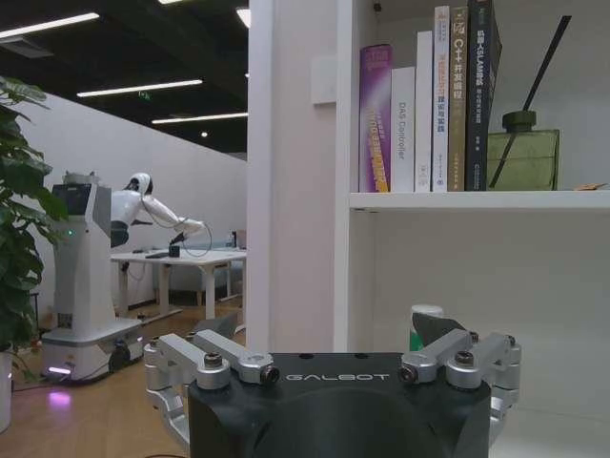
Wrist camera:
**What's the depth of point (44, 38) in this frame?**
Close to 5.63 m.

**What's the depth of point (132, 26) in this frame?**
Close to 4.59 m.

**What's the depth of point (101, 145) in this frame?**
Close to 3.81 m.

